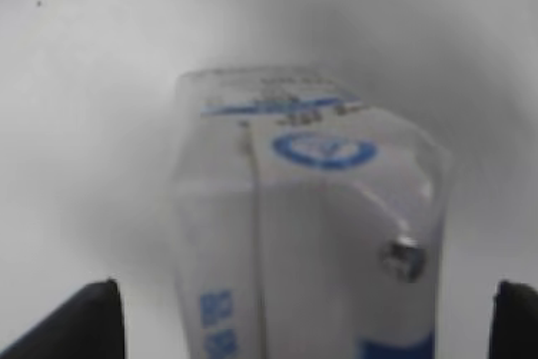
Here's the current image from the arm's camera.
- vertical error from the gripper axis to the carton at (315,255), wrist view: Up by 3.0 cm.
- depth to the carton at (315,255): 8.7 cm.
